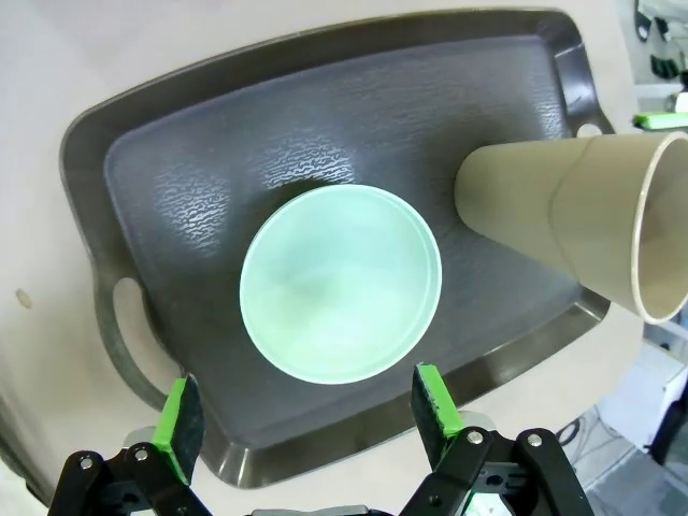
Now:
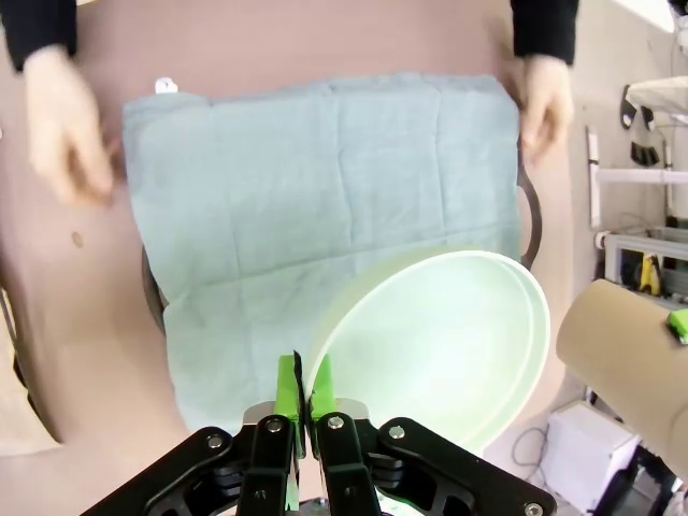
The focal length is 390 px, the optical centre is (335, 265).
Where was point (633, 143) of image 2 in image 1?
[652, 56]
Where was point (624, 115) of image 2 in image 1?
[639, 28]
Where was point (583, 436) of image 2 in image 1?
[635, 370]
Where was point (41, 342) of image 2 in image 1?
[23, 421]
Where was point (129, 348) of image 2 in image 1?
[123, 417]
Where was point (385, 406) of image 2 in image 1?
out of view
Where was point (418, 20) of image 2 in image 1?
out of view
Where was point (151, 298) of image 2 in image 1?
[125, 367]
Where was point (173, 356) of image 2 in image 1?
hidden
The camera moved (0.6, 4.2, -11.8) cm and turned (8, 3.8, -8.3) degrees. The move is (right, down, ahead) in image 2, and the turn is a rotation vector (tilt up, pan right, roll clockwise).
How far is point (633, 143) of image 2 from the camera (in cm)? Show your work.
In image 1: (652, 56)
Lens distortion: too large to triangulate
Estimated depth ≈ 173.5 cm
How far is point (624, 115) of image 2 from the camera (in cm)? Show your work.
In image 1: (639, 28)
Lens distortion: too large to triangulate
Estimated depth ≈ 167.1 cm
